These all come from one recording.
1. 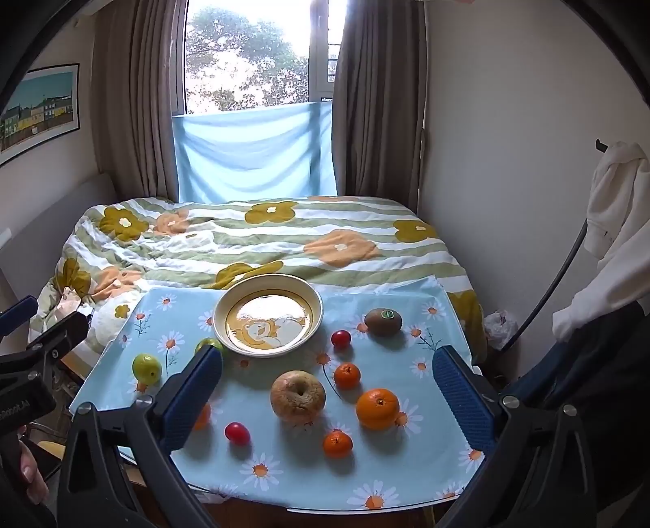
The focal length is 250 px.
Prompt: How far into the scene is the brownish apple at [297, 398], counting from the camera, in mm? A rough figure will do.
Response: 276 millimetres

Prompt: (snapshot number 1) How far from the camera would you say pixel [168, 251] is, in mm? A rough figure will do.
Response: 997 millimetres

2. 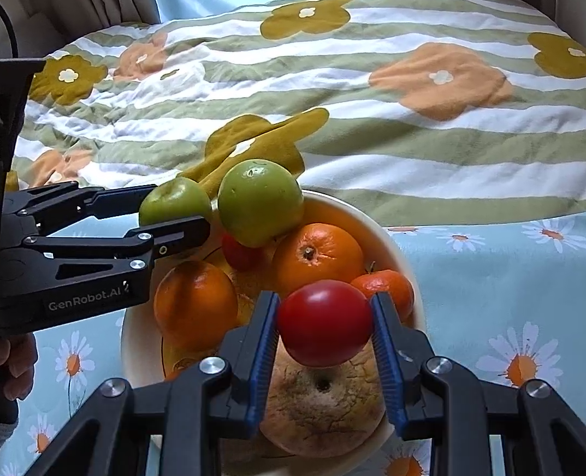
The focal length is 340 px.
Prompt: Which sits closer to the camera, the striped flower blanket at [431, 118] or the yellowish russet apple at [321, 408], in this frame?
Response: The yellowish russet apple

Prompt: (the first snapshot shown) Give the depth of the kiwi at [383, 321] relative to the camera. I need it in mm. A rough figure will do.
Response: 412 millimetres

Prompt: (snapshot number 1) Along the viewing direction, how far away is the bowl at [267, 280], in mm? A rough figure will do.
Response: 505 millimetres

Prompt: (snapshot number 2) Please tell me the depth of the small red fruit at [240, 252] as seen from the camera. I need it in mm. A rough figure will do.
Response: 232 millimetres

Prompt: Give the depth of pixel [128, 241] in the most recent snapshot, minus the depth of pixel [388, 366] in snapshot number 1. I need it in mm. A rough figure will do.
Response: -222 millimetres

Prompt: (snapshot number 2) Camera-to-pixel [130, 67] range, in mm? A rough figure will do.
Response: 950 millimetres

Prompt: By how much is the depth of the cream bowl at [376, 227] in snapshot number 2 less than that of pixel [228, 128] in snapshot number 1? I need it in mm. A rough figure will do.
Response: 1134 millimetres

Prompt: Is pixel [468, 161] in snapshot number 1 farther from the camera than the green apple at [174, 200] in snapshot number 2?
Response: Yes

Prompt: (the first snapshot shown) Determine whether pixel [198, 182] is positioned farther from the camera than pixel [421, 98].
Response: Yes

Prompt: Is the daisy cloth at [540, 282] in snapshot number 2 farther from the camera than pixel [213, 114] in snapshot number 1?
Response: No

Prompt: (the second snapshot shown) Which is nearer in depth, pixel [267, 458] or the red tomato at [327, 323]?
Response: The red tomato at [327, 323]

